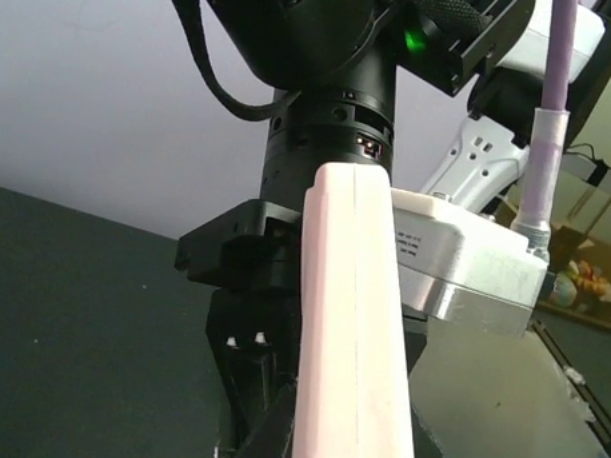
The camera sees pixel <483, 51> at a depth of 22.5cm.
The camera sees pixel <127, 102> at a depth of 67.5cm.
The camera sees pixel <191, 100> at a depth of 68.4cm.
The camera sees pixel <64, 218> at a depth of 64.2cm.
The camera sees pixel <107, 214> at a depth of 74.8cm.
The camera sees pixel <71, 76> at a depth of 65.3cm.
